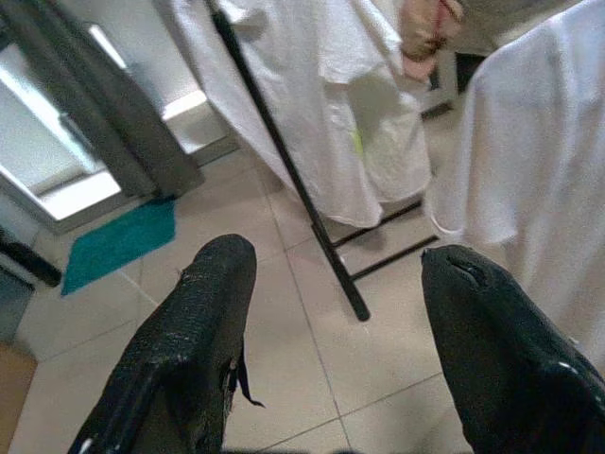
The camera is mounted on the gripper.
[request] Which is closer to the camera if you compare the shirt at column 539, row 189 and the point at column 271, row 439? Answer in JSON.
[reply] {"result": "shirt at column 539, row 189"}
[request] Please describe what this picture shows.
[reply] The picture shows two dark gripper fingers in front of white garments hanging on a black metal rack, with a light tiled floor, a teal mat and a grey curtain beside a bright glass door or window in the background.
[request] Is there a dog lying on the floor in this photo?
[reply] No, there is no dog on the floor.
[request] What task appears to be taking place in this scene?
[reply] Handling laundry on a drying rack
